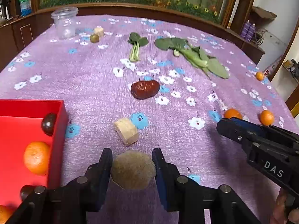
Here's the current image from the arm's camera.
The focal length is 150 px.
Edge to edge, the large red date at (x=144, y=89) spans 2.6 centimetres.
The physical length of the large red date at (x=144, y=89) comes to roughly 4.4 centimetres.
